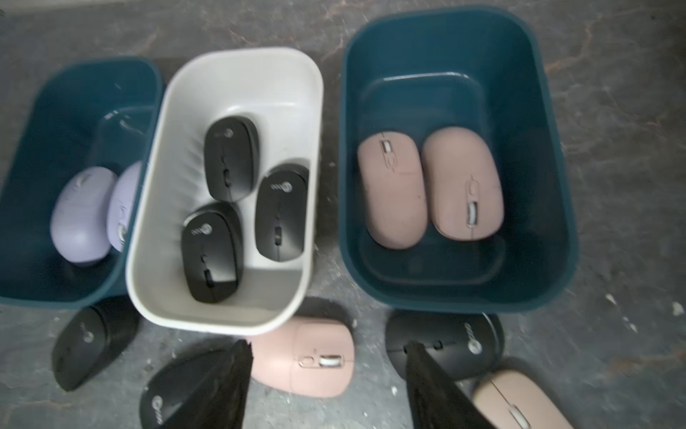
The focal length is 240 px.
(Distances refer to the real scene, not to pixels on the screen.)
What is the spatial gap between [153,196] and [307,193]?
14.3 cm

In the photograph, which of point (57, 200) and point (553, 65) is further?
point (57, 200)

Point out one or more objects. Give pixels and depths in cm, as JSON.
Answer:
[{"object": "loose pink mouse", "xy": [304, 358], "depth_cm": 20.0}, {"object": "black mouse", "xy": [463, 331], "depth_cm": 19.3}, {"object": "white box", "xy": [241, 81], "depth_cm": 26.7}]

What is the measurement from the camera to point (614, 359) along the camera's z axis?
0.201 metres

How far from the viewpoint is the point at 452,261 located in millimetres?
231

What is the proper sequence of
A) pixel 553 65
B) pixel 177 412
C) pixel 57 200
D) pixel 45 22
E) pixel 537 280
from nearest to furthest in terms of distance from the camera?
pixel 177 412 → pixel 537 280 → pixel 553 65 → pixel 57 200 → pixel 45 22

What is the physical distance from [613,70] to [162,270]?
0.497 meters

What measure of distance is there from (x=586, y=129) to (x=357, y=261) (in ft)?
0.879

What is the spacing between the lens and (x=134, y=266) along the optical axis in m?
0.207

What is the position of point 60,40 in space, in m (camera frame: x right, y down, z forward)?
(-0.434, -0.262, 0.385)

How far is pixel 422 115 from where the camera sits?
26.7cm

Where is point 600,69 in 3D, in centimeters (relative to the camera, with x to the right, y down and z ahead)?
(28.6, -14.3, 25.4)

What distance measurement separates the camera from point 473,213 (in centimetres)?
20.8

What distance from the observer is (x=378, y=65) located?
0.262m

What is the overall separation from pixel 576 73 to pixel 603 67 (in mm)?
26

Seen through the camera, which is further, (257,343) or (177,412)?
(257,343)

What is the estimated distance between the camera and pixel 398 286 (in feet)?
0.742

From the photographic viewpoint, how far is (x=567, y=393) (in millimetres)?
200
